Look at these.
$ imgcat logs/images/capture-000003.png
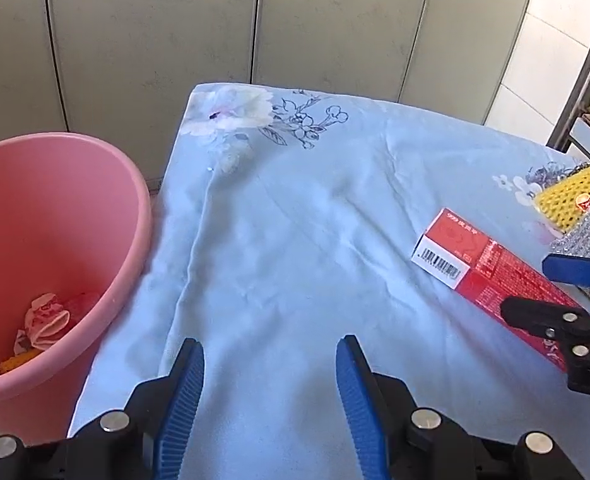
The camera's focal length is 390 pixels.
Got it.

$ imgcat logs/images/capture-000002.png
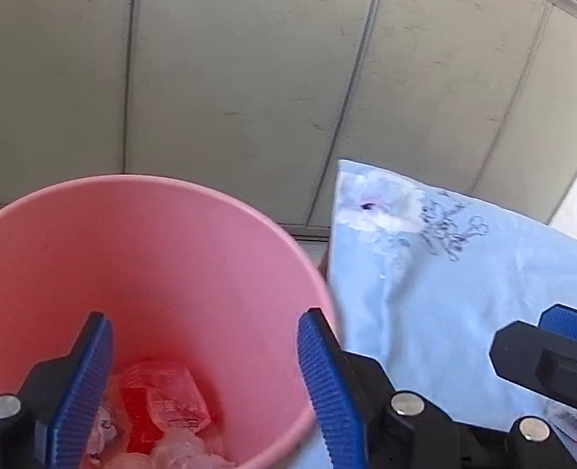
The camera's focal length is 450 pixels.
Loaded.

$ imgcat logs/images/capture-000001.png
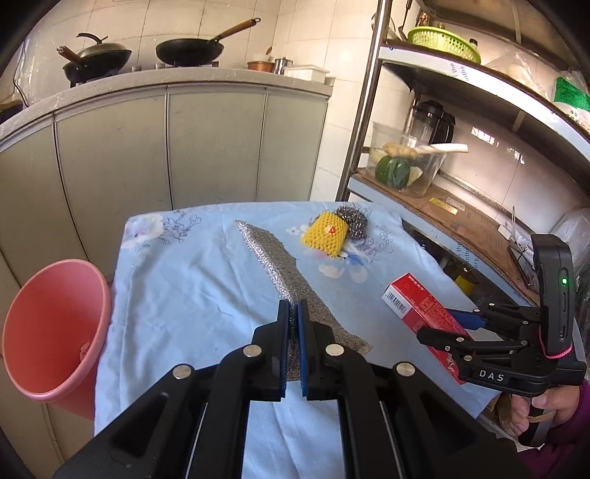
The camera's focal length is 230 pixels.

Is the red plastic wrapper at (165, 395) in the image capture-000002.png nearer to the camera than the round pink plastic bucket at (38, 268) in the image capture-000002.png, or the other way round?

round pink plastic bucket

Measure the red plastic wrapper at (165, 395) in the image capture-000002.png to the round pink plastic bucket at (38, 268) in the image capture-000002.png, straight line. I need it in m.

0.174

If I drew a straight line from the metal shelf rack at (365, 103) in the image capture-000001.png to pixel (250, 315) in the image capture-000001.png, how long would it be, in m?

0.560

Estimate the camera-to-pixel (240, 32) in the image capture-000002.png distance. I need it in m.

0.676

